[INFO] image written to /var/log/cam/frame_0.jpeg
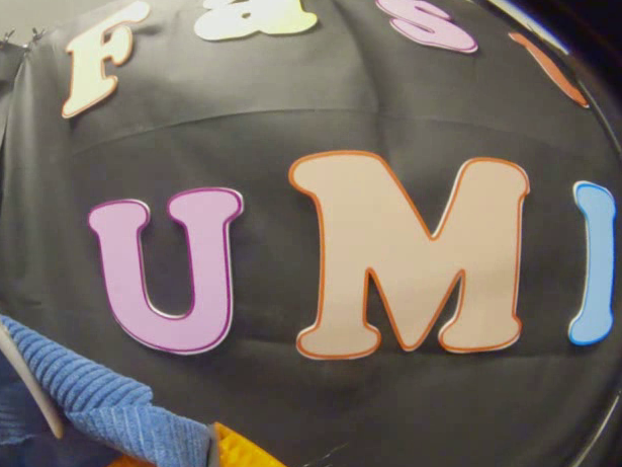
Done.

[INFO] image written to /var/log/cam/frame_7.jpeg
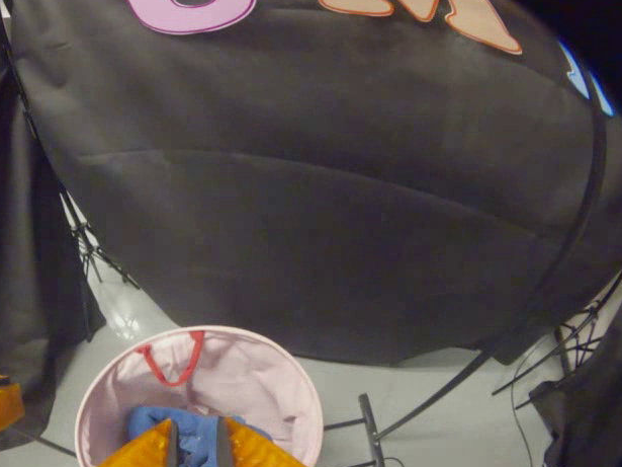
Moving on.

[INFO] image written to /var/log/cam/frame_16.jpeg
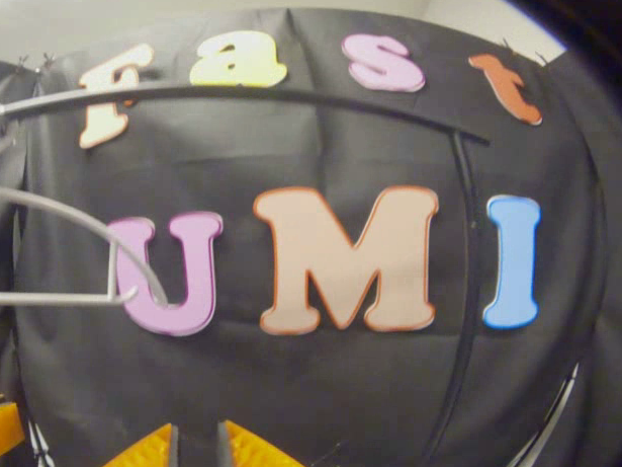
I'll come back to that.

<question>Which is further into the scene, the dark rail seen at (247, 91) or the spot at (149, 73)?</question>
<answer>spot at (149, 73)</answer>
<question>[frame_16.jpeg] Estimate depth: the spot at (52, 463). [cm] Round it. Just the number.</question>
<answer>48</answer>
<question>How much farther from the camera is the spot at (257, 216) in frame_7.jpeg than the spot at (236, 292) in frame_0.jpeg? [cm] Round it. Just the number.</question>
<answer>21</answer>
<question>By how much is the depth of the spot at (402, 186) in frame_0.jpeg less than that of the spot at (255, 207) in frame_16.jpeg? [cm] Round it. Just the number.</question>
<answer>18</answer>
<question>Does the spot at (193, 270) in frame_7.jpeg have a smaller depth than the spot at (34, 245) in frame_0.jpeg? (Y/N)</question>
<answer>N</answer>
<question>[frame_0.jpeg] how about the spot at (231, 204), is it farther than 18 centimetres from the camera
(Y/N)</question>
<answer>Y</answer>
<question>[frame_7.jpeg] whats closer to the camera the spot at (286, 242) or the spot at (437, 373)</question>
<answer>spot at (286, 242)</answer>
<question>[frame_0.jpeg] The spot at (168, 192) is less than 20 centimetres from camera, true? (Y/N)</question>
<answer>N</answer>
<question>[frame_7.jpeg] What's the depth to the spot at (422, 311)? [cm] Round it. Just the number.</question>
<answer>76</answer>
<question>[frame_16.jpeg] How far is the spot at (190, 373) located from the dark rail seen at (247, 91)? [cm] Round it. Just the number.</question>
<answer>63</answer>
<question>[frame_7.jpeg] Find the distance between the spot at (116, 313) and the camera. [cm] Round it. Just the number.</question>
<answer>84</answer>
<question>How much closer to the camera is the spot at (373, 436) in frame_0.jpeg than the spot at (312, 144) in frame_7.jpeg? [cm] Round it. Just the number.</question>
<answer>15</answer>
